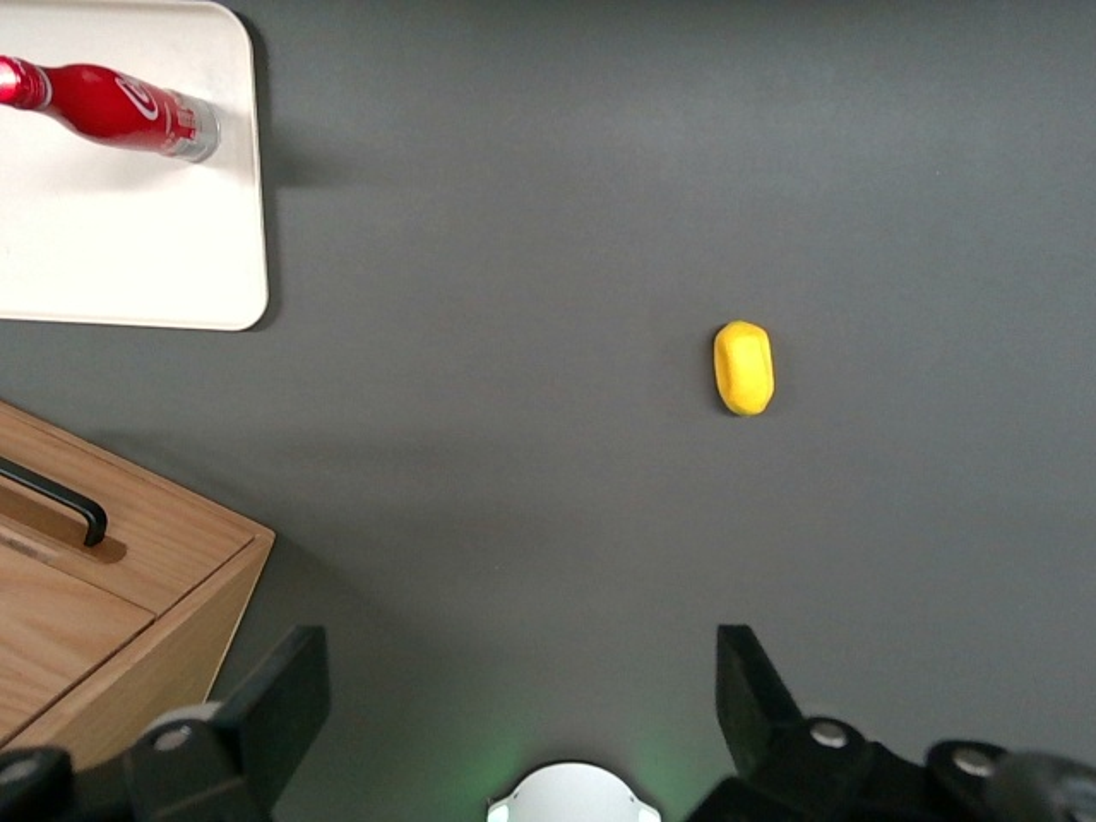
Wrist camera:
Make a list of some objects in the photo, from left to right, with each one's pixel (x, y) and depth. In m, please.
white tray: [89, 232]; 0.587 m
wooden drawer box: [100, 641]; 0.449 m
red bottle: [107, 107]; 0.441 m
yellow object: [742, 350]; 0.543 m

